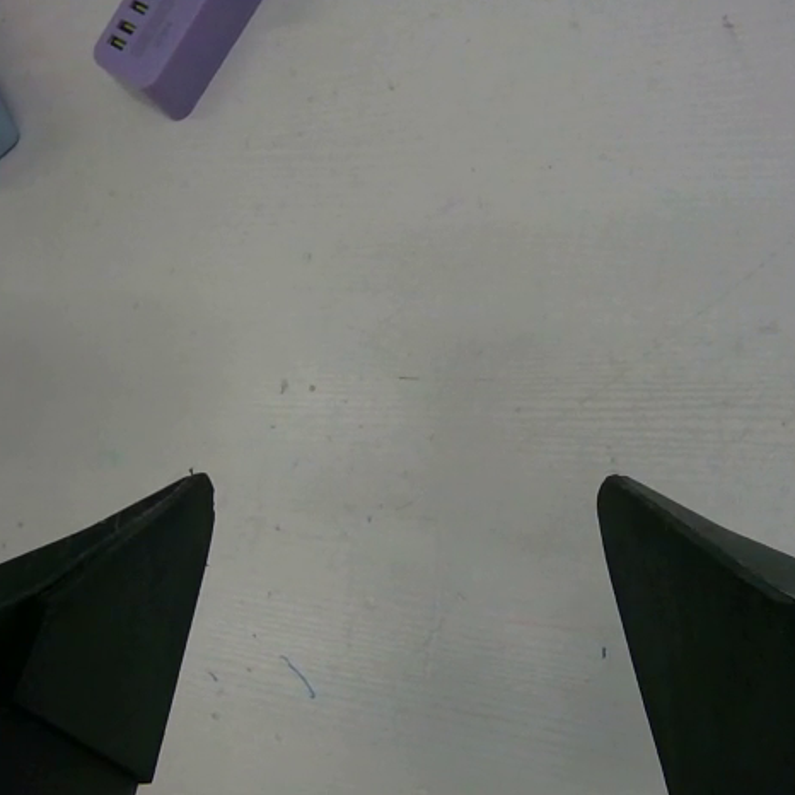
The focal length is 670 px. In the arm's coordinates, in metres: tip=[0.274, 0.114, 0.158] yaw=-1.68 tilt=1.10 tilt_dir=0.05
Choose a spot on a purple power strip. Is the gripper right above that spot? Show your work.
Purple power strip: pixel (164, 43)
Spot straight below the gripper: (511, 516)
Gap right in the picture: about -0.161 m
Gap up in the picture: about 0.236 m
Picture right, in the arm's axes = (cos(yaw), sin(yaw)) = (cos(-1.68), sin(-1.68)) = (-0.109, -0.994)
Picture up, in the arm's axes = (-sin(yaw), cos(yaw)) = (0.994, -0.109)
Move = gap right * picture right + gap up * picture up = -0.161 * (-0.109, -0.994) + 0.236 * (0.994, -0.109) = (0.252, 0.134) m
Target = tip + move = (0.274, 0.114) + (0.252, 0.134) = (0.526, 0.248) m
Length of the move = sqrt(0.252^2 + 0.134^2) = 0.285 m
Lined up (within 0.02 m)? 0.285 >= 0.02, so no
